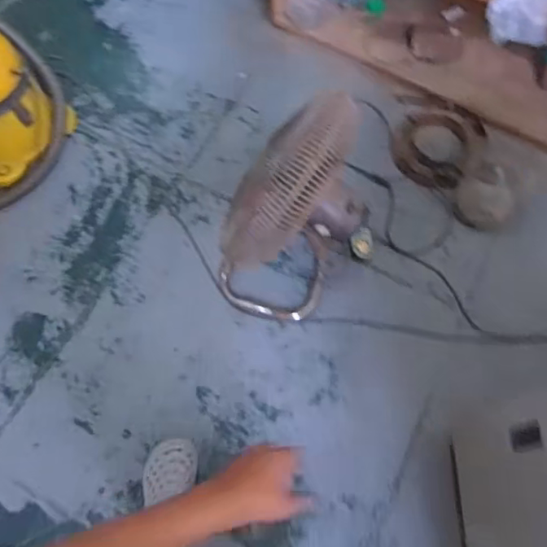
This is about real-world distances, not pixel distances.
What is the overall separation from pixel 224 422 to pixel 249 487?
89.0 cm

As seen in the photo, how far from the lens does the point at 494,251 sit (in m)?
1.704

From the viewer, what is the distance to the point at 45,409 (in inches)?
61.35

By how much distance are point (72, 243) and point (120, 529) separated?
1265 mm

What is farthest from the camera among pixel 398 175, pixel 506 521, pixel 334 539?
pixel 398 175

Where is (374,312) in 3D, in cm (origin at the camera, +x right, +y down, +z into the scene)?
(27.7, 10.1, 158.7)

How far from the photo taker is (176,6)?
2092mm

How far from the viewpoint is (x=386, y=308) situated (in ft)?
5.175

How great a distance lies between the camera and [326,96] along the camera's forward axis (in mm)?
1308

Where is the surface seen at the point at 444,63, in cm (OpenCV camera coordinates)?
(57.6, -71.0, 186.4)

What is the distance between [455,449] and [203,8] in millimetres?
1706

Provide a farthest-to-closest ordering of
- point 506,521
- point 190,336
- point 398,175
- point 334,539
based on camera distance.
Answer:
point 398,175, point 190,336, point 334,539, point 506,521

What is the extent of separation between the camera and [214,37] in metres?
2.015

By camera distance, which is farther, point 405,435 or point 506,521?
point 405,435

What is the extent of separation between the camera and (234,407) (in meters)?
1.505

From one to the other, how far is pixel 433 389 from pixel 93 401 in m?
0.865

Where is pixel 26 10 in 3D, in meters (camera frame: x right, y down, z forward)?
(-0.866, -0.932, 2.008)

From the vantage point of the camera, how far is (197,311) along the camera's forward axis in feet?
5.318

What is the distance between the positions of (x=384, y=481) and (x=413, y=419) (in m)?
0.161

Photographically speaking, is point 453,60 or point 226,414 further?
point 453,60

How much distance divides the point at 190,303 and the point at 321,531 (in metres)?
0.654

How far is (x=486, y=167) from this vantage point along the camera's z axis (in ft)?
5.332

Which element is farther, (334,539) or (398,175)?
(398,175)
